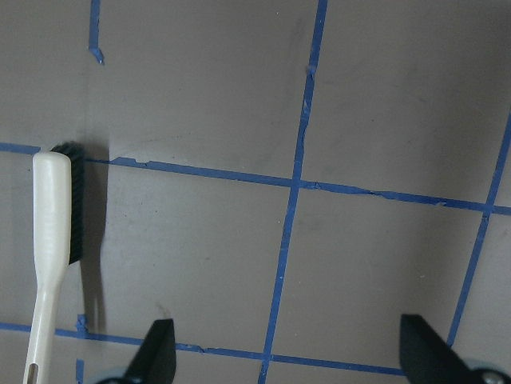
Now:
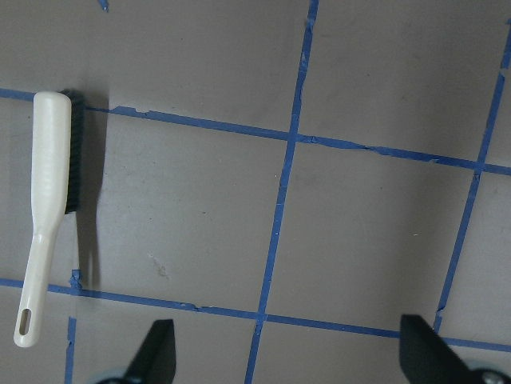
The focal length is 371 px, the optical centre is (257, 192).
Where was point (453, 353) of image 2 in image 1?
on the gripper
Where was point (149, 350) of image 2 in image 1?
on the gripper
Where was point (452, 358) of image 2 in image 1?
on the gripper
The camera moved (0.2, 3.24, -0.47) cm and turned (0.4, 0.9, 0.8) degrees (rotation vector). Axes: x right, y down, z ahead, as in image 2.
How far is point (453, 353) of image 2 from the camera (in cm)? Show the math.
In image 1: it moves with the camera, so can't triangulate
Estimated depth ≈ 11.6 cm
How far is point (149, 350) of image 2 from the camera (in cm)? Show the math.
In image 1: it moves with the camera, so can't triangulate
Estimated depth ≈ 12.0 cm
